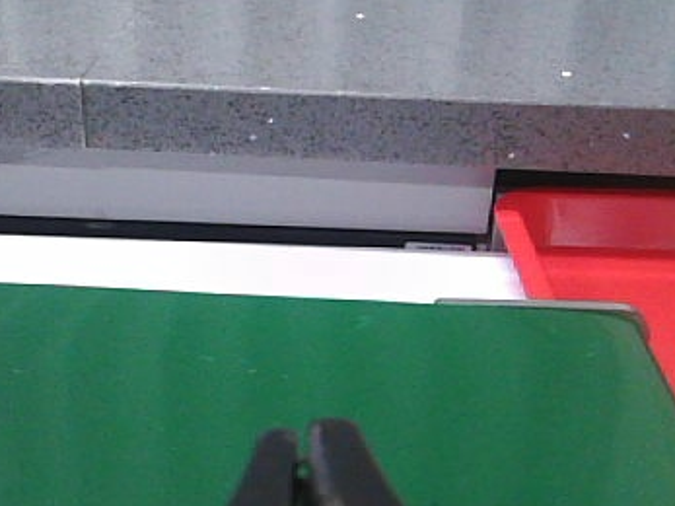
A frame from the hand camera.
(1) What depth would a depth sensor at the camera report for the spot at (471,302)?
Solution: 36.2 centimeters.
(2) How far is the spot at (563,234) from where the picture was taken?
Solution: 54.4 centimeters.
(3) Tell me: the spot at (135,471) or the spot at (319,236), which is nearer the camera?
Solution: The spot at (135,471).
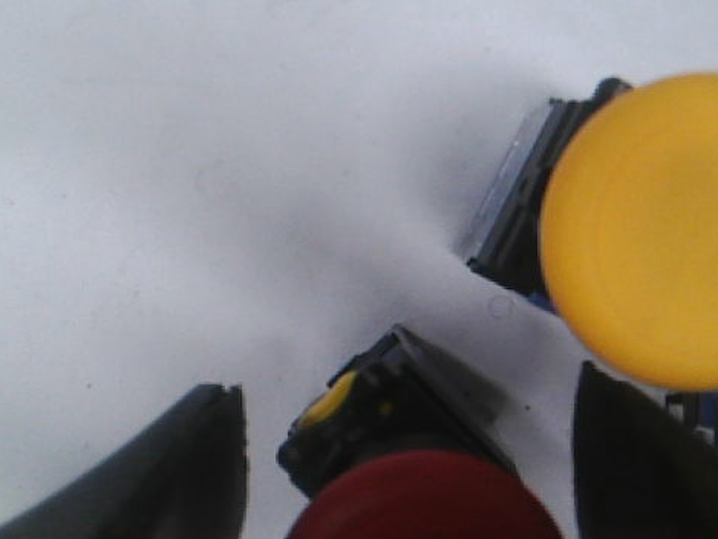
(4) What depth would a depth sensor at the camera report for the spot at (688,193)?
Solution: 8.7 centimeters.
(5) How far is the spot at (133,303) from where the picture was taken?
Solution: 16.6 centimeters.
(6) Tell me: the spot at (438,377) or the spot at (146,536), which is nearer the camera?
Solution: The spot at (146,536).
